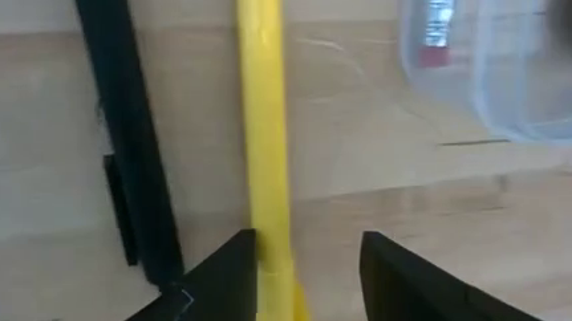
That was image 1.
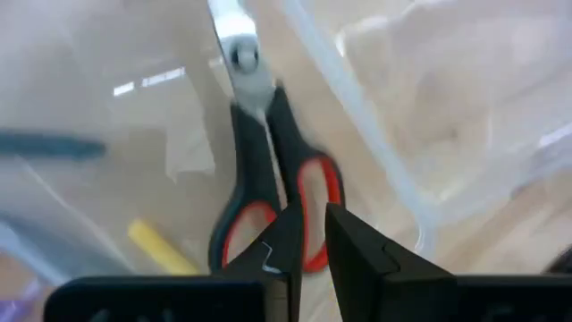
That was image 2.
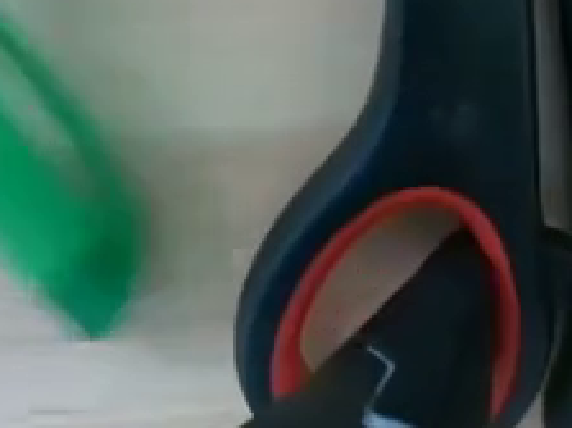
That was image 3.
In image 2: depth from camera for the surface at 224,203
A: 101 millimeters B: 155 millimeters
B: 155 millimeters

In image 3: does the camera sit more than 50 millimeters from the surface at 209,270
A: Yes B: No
A: Yes

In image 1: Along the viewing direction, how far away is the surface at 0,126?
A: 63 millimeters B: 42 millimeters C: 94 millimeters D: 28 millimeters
C: 94 millimeters

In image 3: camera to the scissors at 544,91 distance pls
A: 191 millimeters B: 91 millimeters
B: 91 millimeters

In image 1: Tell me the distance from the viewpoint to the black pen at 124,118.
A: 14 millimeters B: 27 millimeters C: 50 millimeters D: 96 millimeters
D: 96 millimeters

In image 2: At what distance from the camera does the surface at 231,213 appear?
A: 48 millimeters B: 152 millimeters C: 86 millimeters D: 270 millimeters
B: 152 millimeters

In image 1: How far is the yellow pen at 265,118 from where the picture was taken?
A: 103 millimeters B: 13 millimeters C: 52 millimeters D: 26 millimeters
A: 103 millimeters

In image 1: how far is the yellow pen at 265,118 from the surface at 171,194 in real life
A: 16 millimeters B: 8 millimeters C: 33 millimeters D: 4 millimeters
C: 33 millimeters

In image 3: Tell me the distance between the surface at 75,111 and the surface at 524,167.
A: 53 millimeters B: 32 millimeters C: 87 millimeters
A: 53 millimeters

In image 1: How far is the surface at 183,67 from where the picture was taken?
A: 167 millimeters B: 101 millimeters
B: 101 millimeters

